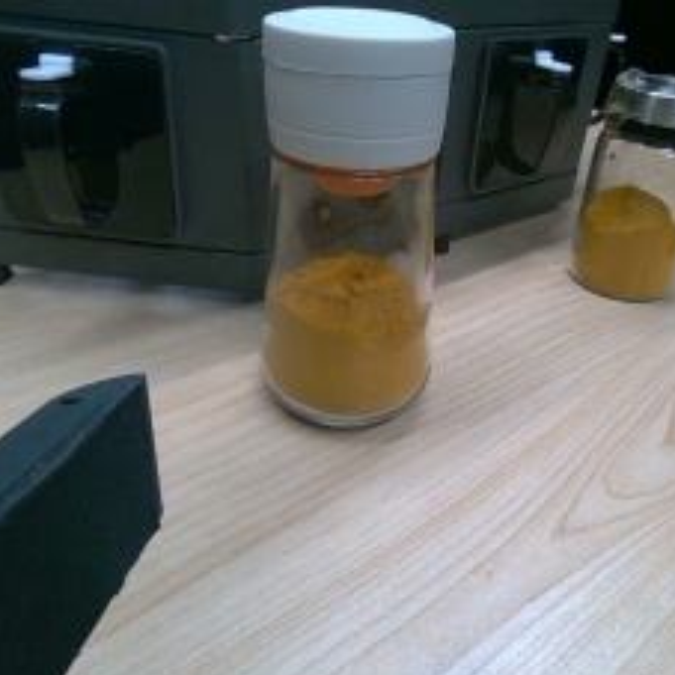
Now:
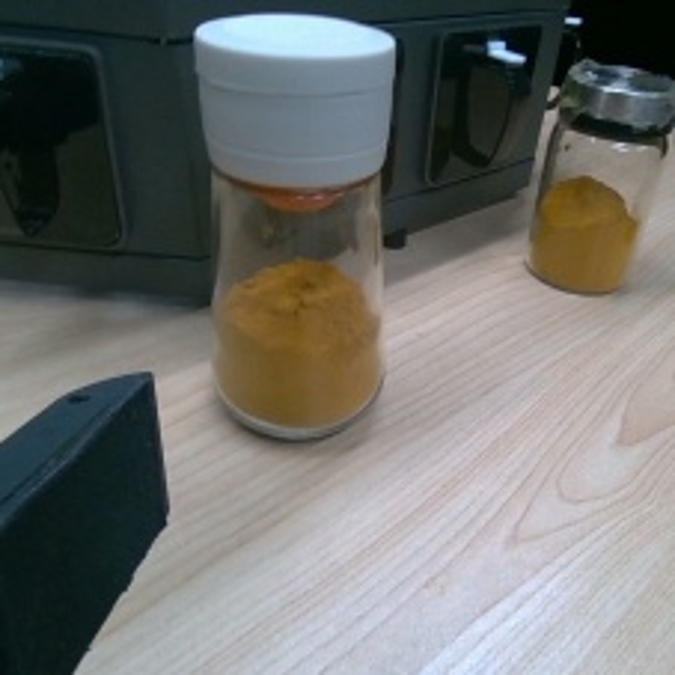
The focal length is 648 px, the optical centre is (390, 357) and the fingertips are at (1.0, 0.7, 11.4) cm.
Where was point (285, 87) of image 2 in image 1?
[349, 68]
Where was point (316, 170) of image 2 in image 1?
[374, 153]
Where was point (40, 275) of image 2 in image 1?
[96, 267]
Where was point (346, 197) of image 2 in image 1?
[402, 183]
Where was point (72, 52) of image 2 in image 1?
[141, 48]
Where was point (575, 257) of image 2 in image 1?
[620, 263]
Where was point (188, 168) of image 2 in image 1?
[244, 165]
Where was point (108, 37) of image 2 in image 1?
[174, 34]
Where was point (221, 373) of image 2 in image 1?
[271, 359]
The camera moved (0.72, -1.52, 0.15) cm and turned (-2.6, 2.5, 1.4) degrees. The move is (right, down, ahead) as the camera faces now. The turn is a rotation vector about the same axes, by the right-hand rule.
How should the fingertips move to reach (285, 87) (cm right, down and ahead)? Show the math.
Same point in image 1: (349, 68)
Lens distortion: small
Corrected for the turn = (349, 68) rotated by (2.6, -2.5, -1.4) degrees = (312, 32)
Parallax in y = 32 - 87 = -55 px
Pixels from centre = 32 - 357 = -325 px
Depth = (focal length * move down - pixels from centre * move ahead) / parallax = (648 * (-1.52) - (-325) * 0.15) / (-55) = (-984.96 - (-48.75)) / (-55) = -936.21 / (-55) = 17.0 cm
Right of the camera = (x - centre x) * depth / focal length = (285 - 390) * 17.0 / 648 = -2.8 cm
Down from the camera = (y - centre y) * depth / focal length = (87 - 357) * 17.0 / 648 = -7.1 cm
Offset = (right, down, depth) - fingertips = (-2.8, -7.1, 17.0) - (1.0, 0.7, 11.4) = (-3.8, -7.8, 5.6) cm
Is that point where the fingertips would close? no
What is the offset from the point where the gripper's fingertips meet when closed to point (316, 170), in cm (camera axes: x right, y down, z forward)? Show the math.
Same point in image 1: (374, 153)
Lens distortion: small
Corrected for the turn = (374, 153) rotated by (2.6, -2.5, -1.4) degrees = (340, 121)
Parallax in y = 121 - 170 = -49 px
Pixels from centre = 121 - 357 = -236 px
Depth = (focal length * move down - pixels from centre * move ahead) / parallax = (648 * (-1.52) - (-236) * 0.15) / (-49) = (-984.96 - (-35.4)) / (-49) = -949.56 / (-49) = 19.4 cm
Right of the camera = (x - centre x) * depth / focal length = (316 - 390) * 19.4 / 648 = -2.2 cm
Down from the camera = (y - centre y) * depth / focal length = (170 - 357) * 19.4 / 648 = -5.6 cm
Offset = (right, down, depth) - fingertips = (-2.2, -5.6, 19.4) - (1.0, 0.7, 11.4) = (-3.2, -6.3, 8.0) cm
Is that point where the fingertips would close? no
